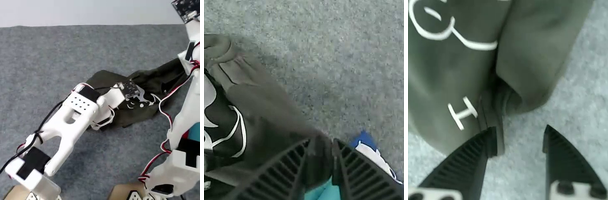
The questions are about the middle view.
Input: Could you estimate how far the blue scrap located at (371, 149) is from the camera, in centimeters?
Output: approx. 34.2 cm
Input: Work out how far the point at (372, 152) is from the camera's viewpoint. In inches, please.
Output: approx. 13.2 in
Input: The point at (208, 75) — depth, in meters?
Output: approx. 0.266 m
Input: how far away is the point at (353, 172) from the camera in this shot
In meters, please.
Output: approx. 0.107 m
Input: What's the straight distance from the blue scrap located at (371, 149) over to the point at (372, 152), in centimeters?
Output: approx. 0.6 cm
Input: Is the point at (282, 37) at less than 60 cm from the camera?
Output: yes
